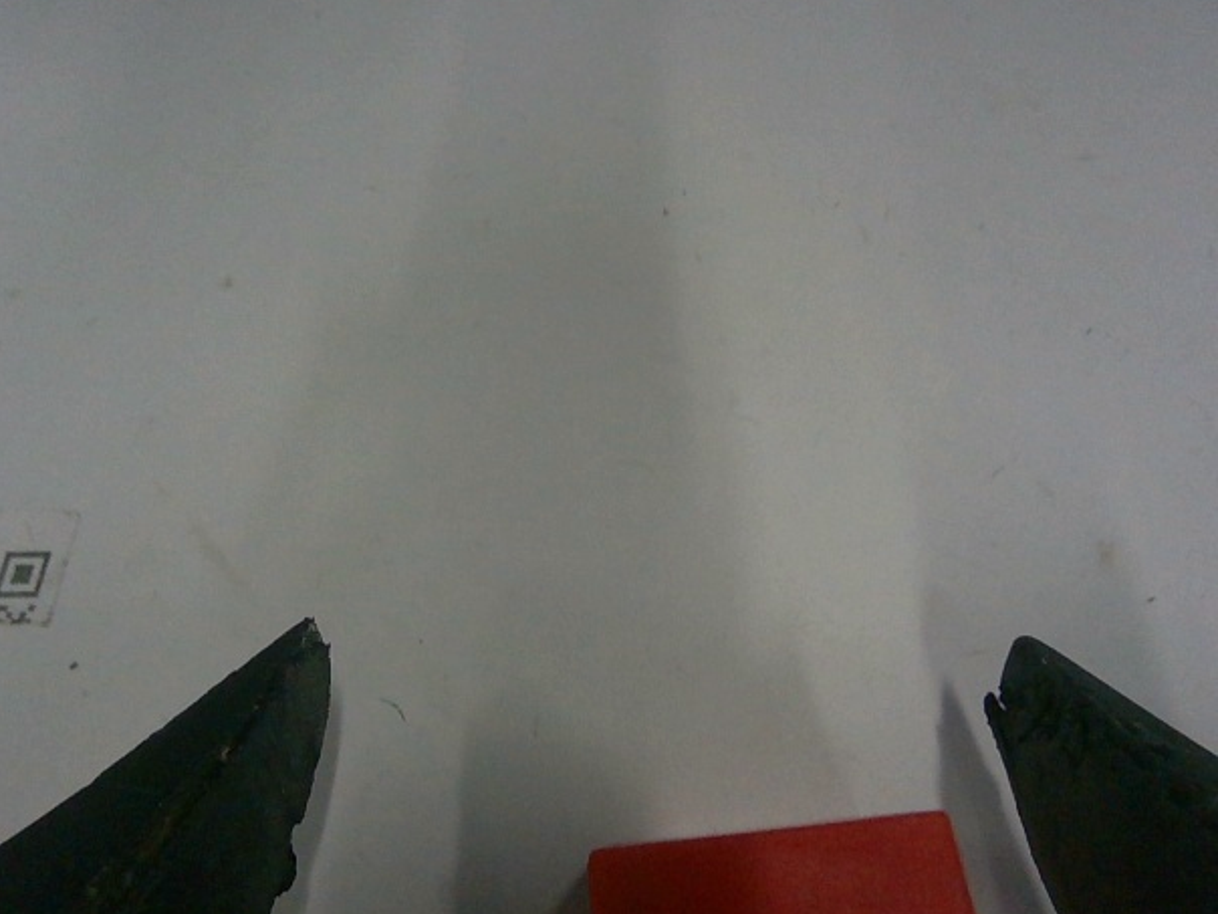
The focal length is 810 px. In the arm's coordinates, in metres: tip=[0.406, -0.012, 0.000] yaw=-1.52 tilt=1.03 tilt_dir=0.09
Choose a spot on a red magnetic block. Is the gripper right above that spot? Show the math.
Red magnetic block: at (775, 878)
Going straight down, the gripper lands at: (659, 691)
Gap right in the picture ≈ 0.011 m
Gap up in the picture ≈ -0.026 m
Picture right, in the arm's axes = (cos(yaw), sin(yaw)) = (cos(-1.52), sin(-1.52)) = (0.051, -0.999)
Picture up, in the arm's axes = (-sin(yaw), cos(yaw)) = (0.999, 0.051)
Move = gap right · picture right + gap up · picture up = 0.011 · (0.051, -0.999) + (-0.026) · (0.999, 0.051) = (-0.025, -0.012) m
New position = tip + move = (0.406, -0.012) + (-0.025, -0.012) = (0.381, -0.024) m
Length of the move = √((-0.025)² + (-0.012)²) = 0.028 m
Lined up (within 0.02 m)? 0.028 ≥ 0.02, so no
